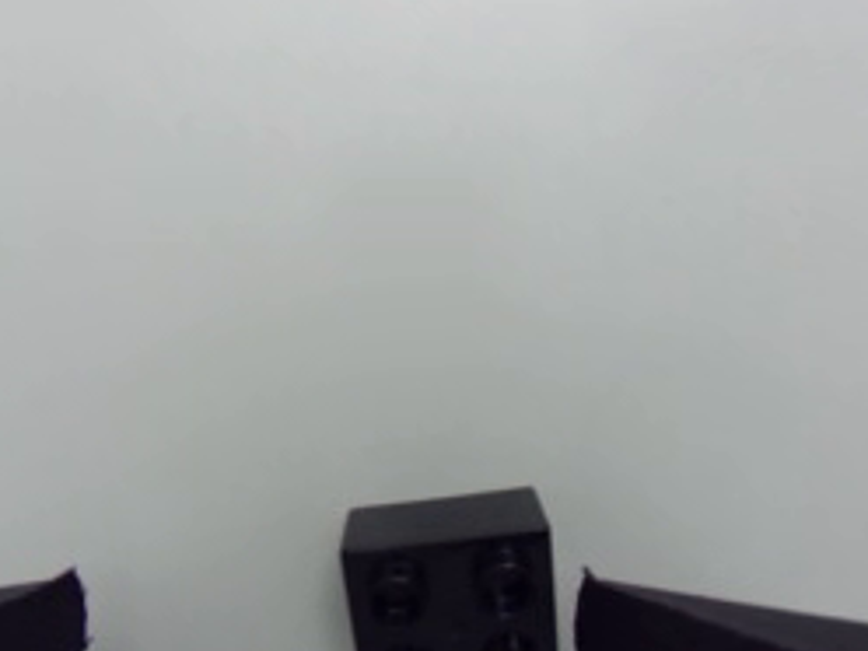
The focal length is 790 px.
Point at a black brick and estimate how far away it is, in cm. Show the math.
Position in the image: (446, 607)
Edges: (351, 619), (552, 594)
Span in the image = √((552 - 351)² + (619 - 594)²) = 203 px
Real span ≈ 3.1 cm
Distance = focal length × real span / span in the image = 790 × 3.1 / 203 = 12.1 cm
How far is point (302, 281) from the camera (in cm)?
12.7
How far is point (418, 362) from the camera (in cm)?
12.7
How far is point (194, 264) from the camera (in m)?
0.128
